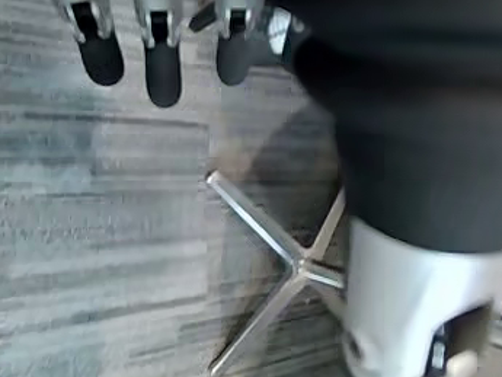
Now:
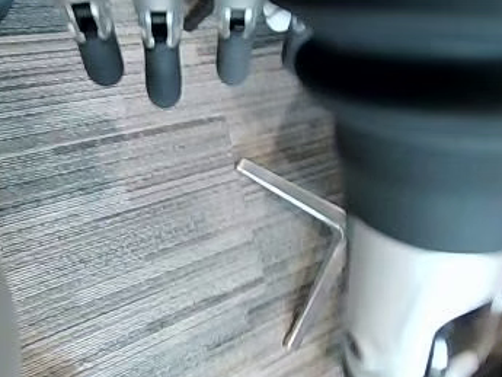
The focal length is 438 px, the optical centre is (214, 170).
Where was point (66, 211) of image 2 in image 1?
[20, 178]
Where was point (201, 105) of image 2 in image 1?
[188, 109]
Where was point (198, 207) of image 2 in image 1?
[158, 208]
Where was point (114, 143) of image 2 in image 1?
[88, 122]
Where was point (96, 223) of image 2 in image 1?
[49, 198]
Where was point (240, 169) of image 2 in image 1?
[210, 181]
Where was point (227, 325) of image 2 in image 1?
[156, 335]
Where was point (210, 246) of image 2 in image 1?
[159, 251]
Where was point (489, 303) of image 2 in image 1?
on the gripper
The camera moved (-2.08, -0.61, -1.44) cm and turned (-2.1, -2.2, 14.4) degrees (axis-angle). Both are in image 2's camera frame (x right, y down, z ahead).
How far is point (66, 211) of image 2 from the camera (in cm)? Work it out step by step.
In image 1: (20, 178)
Lens distortion: small
Without the rotation = (20, 178) rotated by (2.1, 2.2, -14.4) degrees = (46, 207)
Shift in x = 46 - 66 = -20 px
Pixels from centre = 46 - 214 = -168 px
Depth = (focal length × move right - pixels from centre × move ahead) / shift = (438 × (-2.08) - (-168) × (-1.44)) / (-20) = (-911.04 - 241.92) / (-20) = -1152.96 / (-20) = 57.6 cm
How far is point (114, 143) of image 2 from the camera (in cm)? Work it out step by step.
In image 1: (88, 122)
Lens distortion: small
Without the rotation = (88, 122) rotated by (2.1, 2.2, -14.4) degrees = (96, 137)
Shift in x = 96 - 114 = -18 px
Pixels from centre = 96 - 214 = -118 px
Depth = (focal length × move right - pixels from centre × move ahead) / shift = (438 × (-2.08) - (-118) × (-1.44)) / (-18) = (-911.04 - 169.92) / (-18) = -1080.96 / (-18) = 60.1 cm
